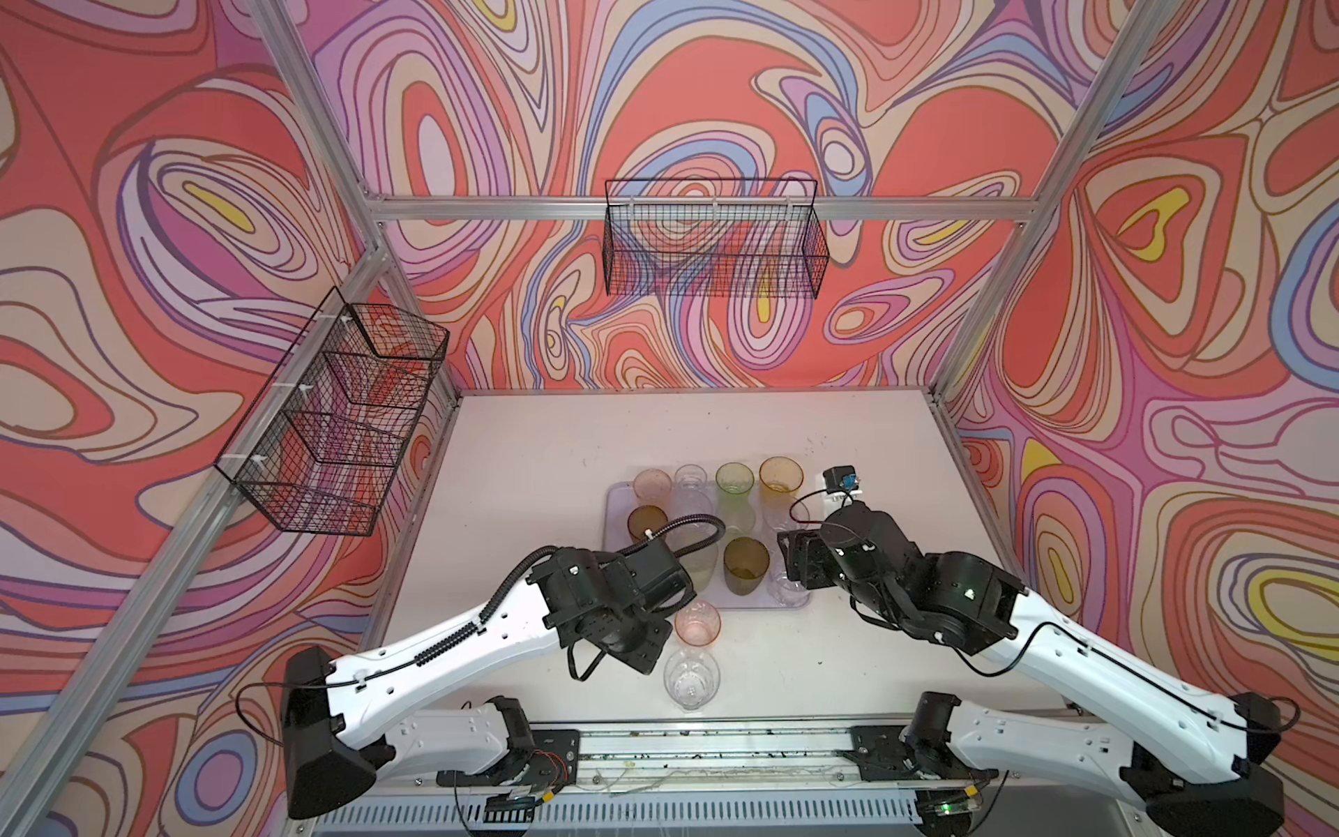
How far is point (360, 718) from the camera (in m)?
0.397
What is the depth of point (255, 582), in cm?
68.9
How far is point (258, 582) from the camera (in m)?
0.693
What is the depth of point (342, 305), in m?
0.815
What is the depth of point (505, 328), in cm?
113.5
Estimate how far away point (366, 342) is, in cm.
88.2
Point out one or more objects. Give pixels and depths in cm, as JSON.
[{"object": "clear faceted cup back", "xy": [796, 596], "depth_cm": 85.4}, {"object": "peach cup", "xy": [653, 486], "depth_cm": 101.3}, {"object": "yellow plastic cup", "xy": [778, 474], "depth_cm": 102.5}, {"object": "small clear cup", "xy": [690, 480], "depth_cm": 103.0}, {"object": "bright green cup", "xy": [734, 480], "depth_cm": 103.6}]
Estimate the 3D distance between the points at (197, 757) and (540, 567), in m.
0.500
